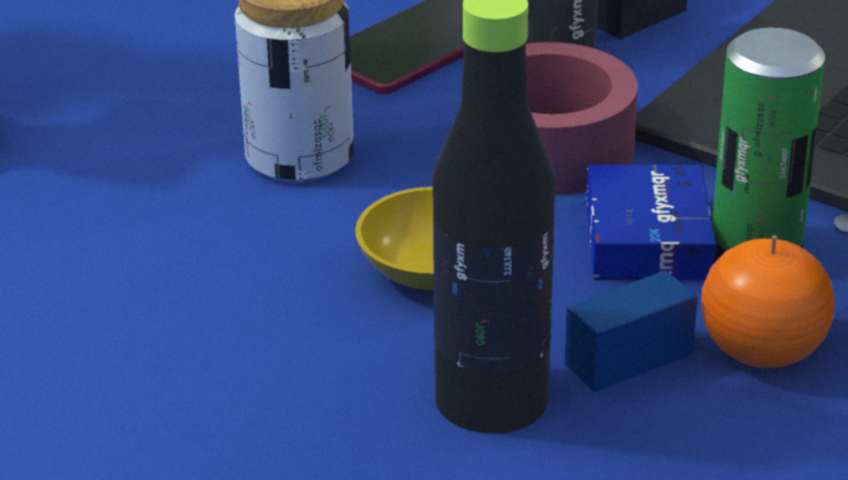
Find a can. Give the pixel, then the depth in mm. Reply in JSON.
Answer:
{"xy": [767, 137], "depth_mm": 1075}

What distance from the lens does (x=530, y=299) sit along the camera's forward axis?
0.972 m

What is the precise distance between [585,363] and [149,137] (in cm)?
36.9

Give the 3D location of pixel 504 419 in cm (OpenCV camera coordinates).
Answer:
(4.1, 9.2, 100.8)

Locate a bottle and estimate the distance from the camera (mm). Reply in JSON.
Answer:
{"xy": [493, 235], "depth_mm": 944}

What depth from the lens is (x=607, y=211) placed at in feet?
3.728

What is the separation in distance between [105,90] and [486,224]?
1.491 ft

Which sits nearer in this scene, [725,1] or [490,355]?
[490,355]

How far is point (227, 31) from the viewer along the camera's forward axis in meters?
1.382

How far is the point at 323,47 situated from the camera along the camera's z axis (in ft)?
3.818

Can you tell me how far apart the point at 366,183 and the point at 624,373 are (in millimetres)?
245

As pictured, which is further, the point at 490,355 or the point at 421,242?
the point at 421,242

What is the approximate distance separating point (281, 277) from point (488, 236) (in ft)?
0.719

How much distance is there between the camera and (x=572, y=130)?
1.175 metres

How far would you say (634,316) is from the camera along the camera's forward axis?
102.8cm

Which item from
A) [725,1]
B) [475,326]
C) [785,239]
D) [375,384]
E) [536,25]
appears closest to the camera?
[475,326]

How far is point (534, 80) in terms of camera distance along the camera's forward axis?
125.9cm

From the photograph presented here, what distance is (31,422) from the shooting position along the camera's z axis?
102.5 cm

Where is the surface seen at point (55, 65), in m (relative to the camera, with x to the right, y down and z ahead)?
(-0.251, -0.119, 1.344)
